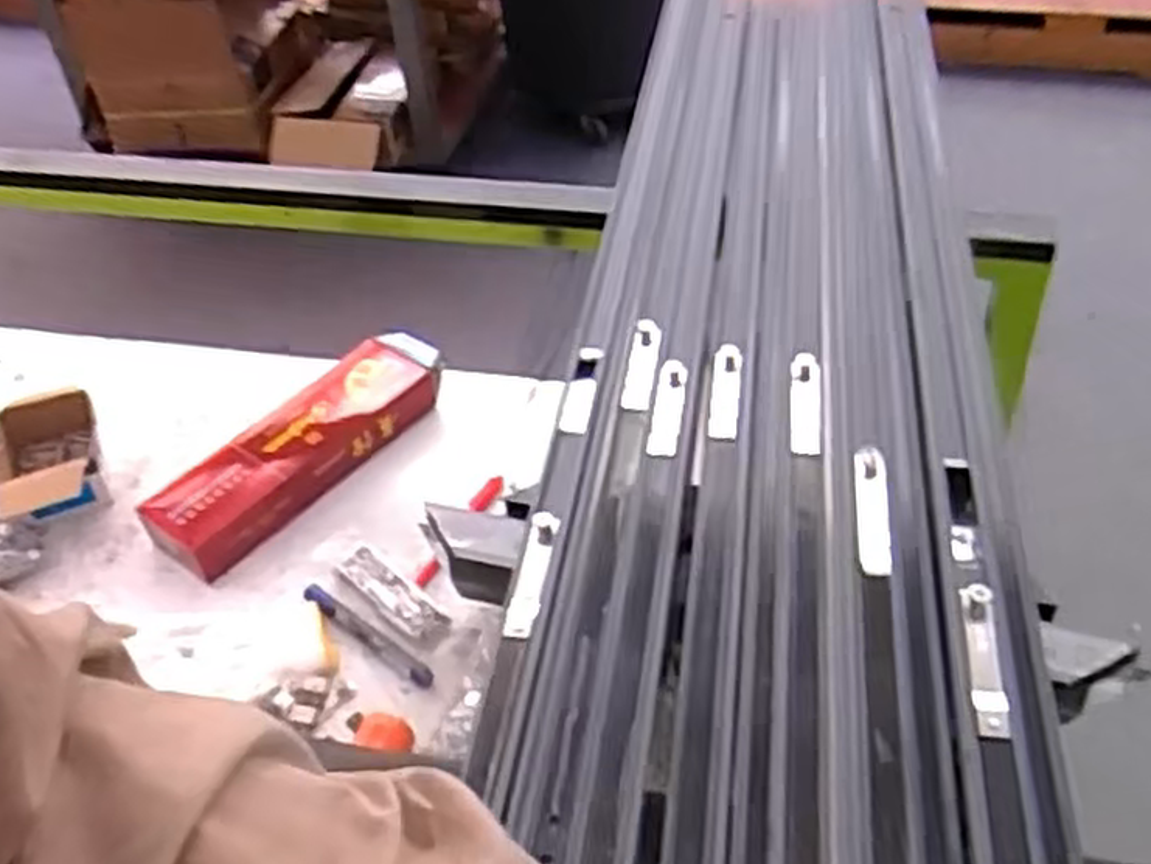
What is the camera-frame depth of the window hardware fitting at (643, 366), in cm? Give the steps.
Opposite edges: (651, 319), (633, 413)
Physical size across the view ≈ 6.6 cm
Apparent size = √((651 - 633)² + (413 - 319)²) = 96 px
Focal length ≈ 1100 px
Depth = focal length · physical size / apparent size = 1100 · 6.6 / 96 = 75.6 cm
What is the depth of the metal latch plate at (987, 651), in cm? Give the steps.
Opposite edges: (971, 583), (996, 740)
Physical size across the view ≈ 7.8 cm
Apparent size = √((996 - 971)² + (740 - 583)²) = 159 px
Depth = focal length · physical size / apparent size = 1100 · 7.8 / 159 = 54.0 cm
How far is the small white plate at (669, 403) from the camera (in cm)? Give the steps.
Opposite edges: (675, 359), (659, 458)
Physical size across the view ≈ 6.5 cm
Apparent size = √((675 - 659)² + (458 - 359)²) = 100 px
Depth = focal length · physical size / apparent size = 1100 · 6.5 / 100 = 71.5 cm
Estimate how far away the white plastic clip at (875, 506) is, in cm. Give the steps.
Opposite edges: (869, 448), (876, 578)
Physical size across the view ≈ 7.3 cm
Apparent size = √((876 - 869)² + (578 - 448)²) = 130 px
Depth = focal length · physical size / apparent size = 1100 · 7.3 / 130 = 61.8 cm
